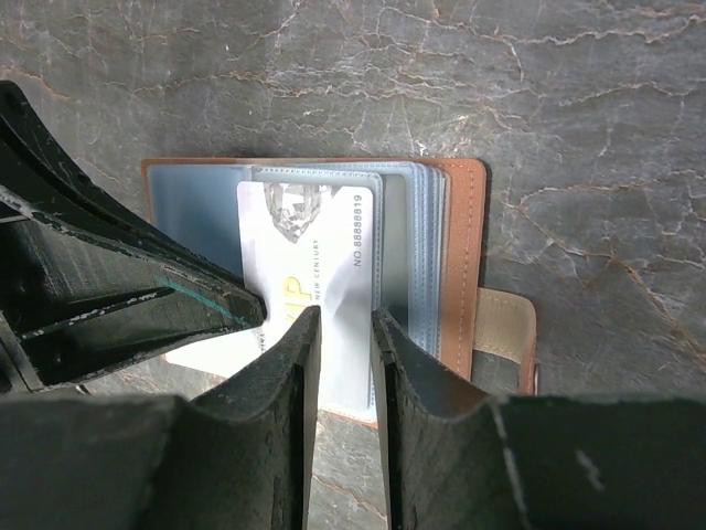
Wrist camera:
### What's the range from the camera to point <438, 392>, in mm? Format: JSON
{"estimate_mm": 78}

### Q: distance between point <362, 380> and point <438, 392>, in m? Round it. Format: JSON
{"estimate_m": 0.09}

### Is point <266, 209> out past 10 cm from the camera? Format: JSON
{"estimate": true}

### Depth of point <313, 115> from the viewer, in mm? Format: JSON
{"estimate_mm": 164}

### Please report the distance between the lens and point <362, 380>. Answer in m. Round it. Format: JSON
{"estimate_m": 0.16}

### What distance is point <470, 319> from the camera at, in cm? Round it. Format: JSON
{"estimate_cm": 14}

